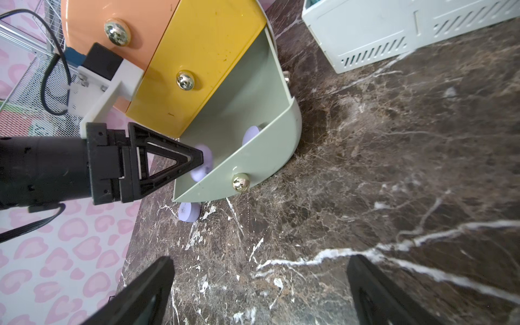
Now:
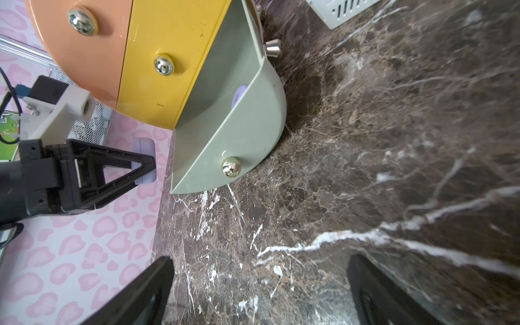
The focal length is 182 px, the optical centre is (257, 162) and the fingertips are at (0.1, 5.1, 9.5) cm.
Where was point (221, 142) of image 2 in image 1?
[238, 160]
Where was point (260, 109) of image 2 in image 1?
[280, 137]
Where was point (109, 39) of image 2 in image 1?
[137, 51]
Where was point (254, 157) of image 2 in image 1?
[262, 174]
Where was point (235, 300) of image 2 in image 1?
[230, 312]
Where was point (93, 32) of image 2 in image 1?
[125, 43]
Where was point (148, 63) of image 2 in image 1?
[171, 77]
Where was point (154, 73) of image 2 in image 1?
[175, 86]
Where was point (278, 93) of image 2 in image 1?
[298, 126]
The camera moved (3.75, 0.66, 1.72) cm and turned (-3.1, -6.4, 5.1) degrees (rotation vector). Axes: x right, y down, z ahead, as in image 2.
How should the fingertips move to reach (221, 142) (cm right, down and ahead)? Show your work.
Same point in image 1: (238, 160)
Lens distortion: small
Corrected for the turn = (238, 160) rotated by (3.1, 6.4, -5.1) degrees = (258, 151)
Disparity in x = 258 - 221 = 37 px
Pixels from centre = 258 - 257 = 1 px
Depth = (focal length · move right - pixels from centre · move ahead) / disparity = (182 · 3.75 - 1 · 1.72) / 37 = (682.5 - 1.72) / 37 = 680.78 / 37 = 18.4 cm
Right of the camera = (x - centre x) · depth / focal length = (221 - 257) · 18.4 / 182 = -3.6 cm
Down from the camera = (y - centre y) · depth / focal length = (142 - 162) · 18.4 / 182 = -2.0 cm
From the fingertips = (right, down, depth) - fingertips = (-3.6, -2.0, 18.4) - (0.1, 5.1, 9.5) = (-3.7, -7.1, 8.9) cm
Would closing now pinch that exact spot? no
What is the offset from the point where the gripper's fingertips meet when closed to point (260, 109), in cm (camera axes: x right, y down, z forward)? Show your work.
Same point in image 1: (280, 137)
Lens distortion: small
Corrected for the turn = (280, 137) rotated by (3.1, 6.4, -5.1) degrees = (298, 123)
Disparity in x = 298 - 260 = 38 px
Pixels from centre = 298 - 257 = 41 px
Depth = (focal length · move right - pixels from centre · move ahead) / disparity = (182 · 3.75 - 41 · 1.72) / 38 = (682.5 - 70.52) / 38 = 611.98 / 38 = 16.1 cm
Right of the camera ≈ 0.2 cm
Down from the camera ≈ -4.4 cm
From the fingertips = (right, down, depth) - fingertips = (0.2, -4.4, 16.1) - (0.1, 5.1, 9.5) = (0.1, -9.5, 6.6) cm
Would closing now pinch that exact spot? no
